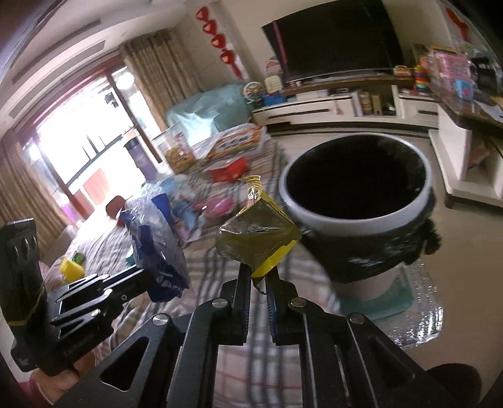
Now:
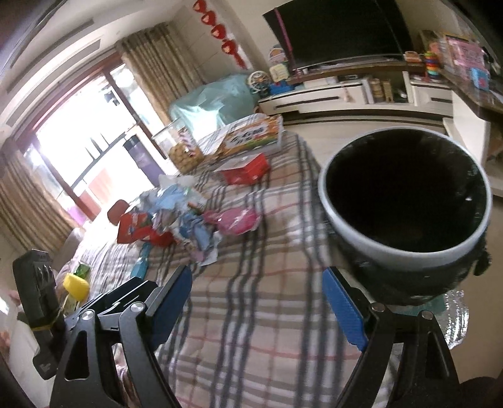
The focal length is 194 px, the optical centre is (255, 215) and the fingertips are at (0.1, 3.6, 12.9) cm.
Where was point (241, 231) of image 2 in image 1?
[219, 214]
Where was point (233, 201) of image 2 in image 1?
[217, 194]
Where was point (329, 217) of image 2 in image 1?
[283, 200]
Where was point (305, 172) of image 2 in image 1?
[275, 171]
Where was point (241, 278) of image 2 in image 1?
[216, 248]
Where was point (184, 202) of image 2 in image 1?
[177, 192]
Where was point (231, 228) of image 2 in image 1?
[212, 212]
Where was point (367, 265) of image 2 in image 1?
[309, 232]
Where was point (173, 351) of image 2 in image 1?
[157, 309]
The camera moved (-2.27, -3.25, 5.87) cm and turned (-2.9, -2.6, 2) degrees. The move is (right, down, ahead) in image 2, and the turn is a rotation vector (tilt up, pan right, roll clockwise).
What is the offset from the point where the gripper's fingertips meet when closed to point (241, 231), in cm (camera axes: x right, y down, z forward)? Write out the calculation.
Match in image 1: (219, 214)
Lens distortion: small
Corrected for the turn = (219, 214) rotated by (2.9, 2.6, -2) degrees = (228, 205)
Shift in y = 205 − 231 = -26 px
Pixels from centre = 205 − 215 = -10 px
Depth = (focal length × move down − pixels from centre × move ahead) / shift = (194 × (-3.25) − (-10) × 5.87) / (-26) = (-630.5 − (-58.7)) / (-26) = -571.8 / (-26) = 22.0 cm
Right of the camera = (x − centre x) × depth / focal length = (241 − 255) × 22.0 / 194 = -1.6 cm
Down from the camera = (y − centre y) × depth / focal length = (231 − 215) × 22.0 / 194 = 1.8 cm
From the fingertips = (right, down, depth) − fingertips = (-1.6, 1.8, 22.0) − (0.1, 3.6, 12.9) = (-1.7, -1.8, 9.1) cm
Would the fingertips close on that exact spot? no
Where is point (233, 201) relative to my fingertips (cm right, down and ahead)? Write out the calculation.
Match in image 1: (217, 194)
Lens distortion: small
Corrected for the turn = (217, 194) rotated by (2.9, 2.6, -2) degrees = (225, 185)
Shift in y = 185 − 201 = -16 px
Pixels from centre = 185 − 215 = -30 px
Depth = (focal length × move down − pixels from centre × move ahead) / shift = (194 × (-3.25) − (-30) × 5.87) / (-16) = (-630.5 − (-176.1)) / (-16) = -454.4 / (-16) = 28.4 cm
Right of the camera = (x − centre x) × depth / focal length = (233 − 255) × 28.4 / 194 = -3.2 cm
Down from the camera = (y − centre y) × depth / focal length = (201 − 215) × 28.4 / 194 = -2.0 cm
From the fingertips = (right, down, depth) − fingertips = (-3.2, -2.0, 28.4) − (0.1, 3.6, 12.9) = (-3.3, -5.6, 15.5) cm
Would the fingertips close on that exact spot? no
